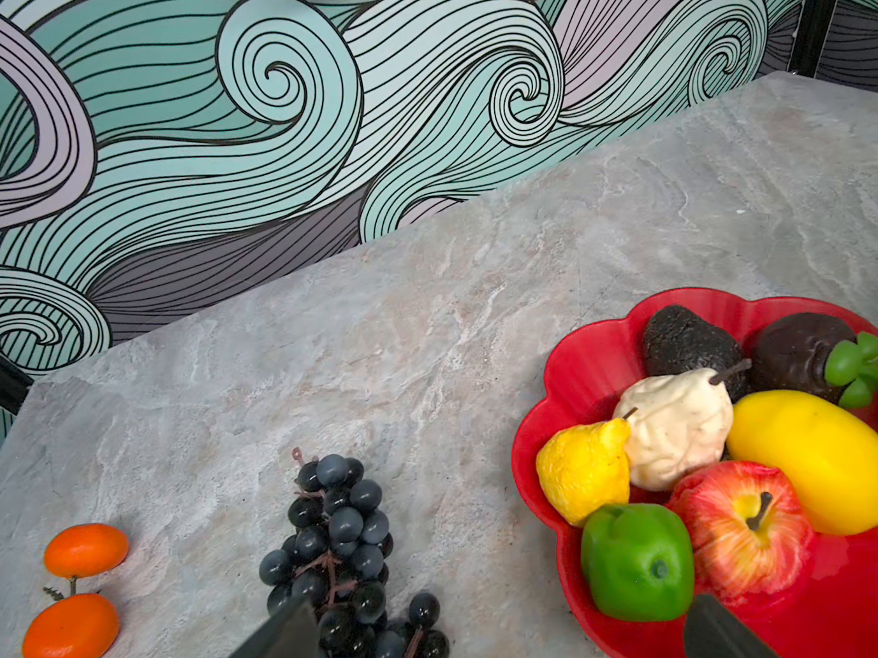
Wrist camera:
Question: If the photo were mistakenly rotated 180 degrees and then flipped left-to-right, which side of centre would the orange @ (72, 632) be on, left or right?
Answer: left

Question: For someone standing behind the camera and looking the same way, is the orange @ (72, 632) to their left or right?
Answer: left

